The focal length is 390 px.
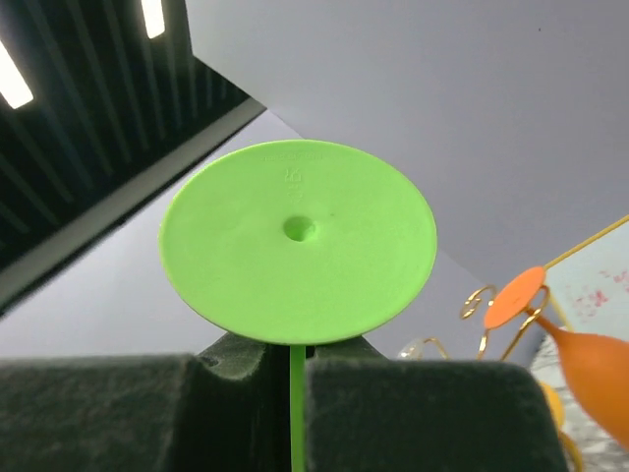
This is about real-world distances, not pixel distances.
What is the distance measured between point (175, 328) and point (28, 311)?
28.3 cm

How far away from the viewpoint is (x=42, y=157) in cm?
206.8

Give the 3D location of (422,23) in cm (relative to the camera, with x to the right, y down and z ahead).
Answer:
(16.7, -34.4, 60.9)

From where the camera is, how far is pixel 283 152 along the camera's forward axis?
4.78 inches

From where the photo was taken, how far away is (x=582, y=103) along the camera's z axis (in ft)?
1.813

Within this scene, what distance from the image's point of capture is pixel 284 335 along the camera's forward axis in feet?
0.276

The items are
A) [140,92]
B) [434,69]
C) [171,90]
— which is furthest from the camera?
[171,90]

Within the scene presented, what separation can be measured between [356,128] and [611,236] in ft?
1.777

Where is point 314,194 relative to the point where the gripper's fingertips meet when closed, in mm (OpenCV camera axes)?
(5, -32, -38)

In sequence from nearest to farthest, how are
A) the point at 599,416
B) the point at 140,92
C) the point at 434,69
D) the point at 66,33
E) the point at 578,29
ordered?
1. the point at 599,416
2. the point at 578,29
3. the point at 434,69
4. the point at 66,33
5. the point at 140,92

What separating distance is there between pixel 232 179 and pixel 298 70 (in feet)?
2.728

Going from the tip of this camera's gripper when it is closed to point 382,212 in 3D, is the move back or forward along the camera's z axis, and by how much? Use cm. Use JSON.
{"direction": "back", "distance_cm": 4.2}

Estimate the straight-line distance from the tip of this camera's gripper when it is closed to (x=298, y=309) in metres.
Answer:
0.061

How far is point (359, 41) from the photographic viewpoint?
0.708 m

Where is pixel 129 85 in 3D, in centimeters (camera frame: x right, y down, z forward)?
(-107.8, -88.0, 218.4)

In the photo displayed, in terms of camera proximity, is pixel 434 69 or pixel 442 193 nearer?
pixel 434 69

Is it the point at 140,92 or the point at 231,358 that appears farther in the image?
the point at 140,92

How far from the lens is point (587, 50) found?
0.503 meters

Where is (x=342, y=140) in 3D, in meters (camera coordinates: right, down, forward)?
(0.061, -0.242, 0.947)

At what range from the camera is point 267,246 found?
0.099 metres

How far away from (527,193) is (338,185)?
2.369ft

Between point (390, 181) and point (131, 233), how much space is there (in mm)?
860

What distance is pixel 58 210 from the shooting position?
238.4 centimetres

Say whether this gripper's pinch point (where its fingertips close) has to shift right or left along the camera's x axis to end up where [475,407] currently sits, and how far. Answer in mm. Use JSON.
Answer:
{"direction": "right", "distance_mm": 18}

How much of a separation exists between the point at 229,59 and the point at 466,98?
2.068ft

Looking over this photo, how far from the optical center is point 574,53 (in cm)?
51.3

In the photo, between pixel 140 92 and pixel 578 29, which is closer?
pixel 578 29
